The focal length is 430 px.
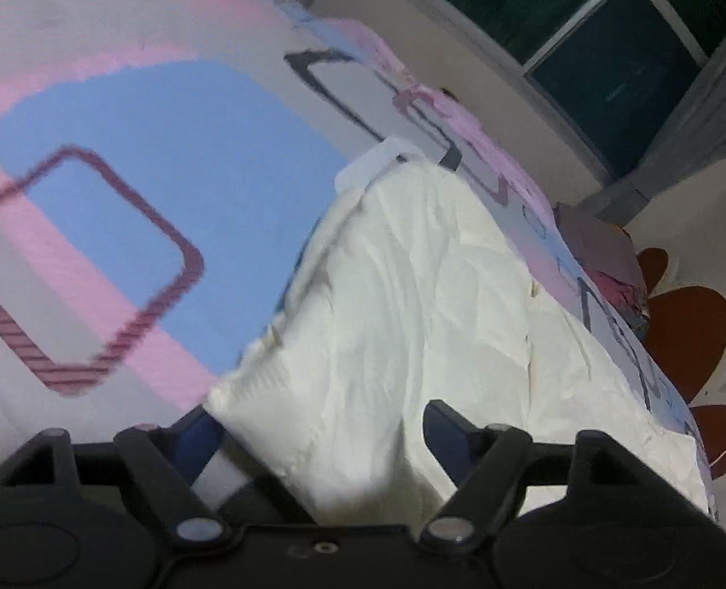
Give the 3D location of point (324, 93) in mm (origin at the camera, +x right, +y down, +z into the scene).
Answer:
(-39, -223, 435)

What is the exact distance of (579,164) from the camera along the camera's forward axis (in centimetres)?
190.4

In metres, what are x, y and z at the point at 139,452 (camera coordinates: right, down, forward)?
(-0.050, 0.036, 0.082)

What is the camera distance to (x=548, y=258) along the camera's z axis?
65.2 cm

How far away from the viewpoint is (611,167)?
189.2 centimetres

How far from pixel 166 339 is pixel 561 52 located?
2168 millimetres

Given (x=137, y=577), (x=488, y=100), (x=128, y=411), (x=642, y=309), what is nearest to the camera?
(x=137, y=577)

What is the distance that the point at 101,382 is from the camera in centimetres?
13.0

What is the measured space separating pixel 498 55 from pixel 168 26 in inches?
73.10

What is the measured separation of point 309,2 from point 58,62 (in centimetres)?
187.5

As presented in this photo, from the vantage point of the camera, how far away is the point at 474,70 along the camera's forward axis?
1.758m

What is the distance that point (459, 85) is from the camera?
1809 millimetres

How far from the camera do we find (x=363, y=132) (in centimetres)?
43.1

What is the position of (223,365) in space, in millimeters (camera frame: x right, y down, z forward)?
(-59, 30, 170)

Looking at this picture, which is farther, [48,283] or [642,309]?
[642,309]

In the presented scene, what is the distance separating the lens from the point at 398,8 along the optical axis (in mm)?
1641

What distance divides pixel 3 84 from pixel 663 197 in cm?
250.2

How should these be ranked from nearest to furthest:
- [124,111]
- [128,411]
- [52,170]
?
[128,411], [52,170], [124,111]

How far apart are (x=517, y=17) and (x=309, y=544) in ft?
7.172

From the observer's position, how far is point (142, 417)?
135 mm

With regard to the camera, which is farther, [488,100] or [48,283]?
[488,100]

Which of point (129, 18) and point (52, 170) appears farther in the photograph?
point (129, 18)

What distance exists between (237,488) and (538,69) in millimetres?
2160
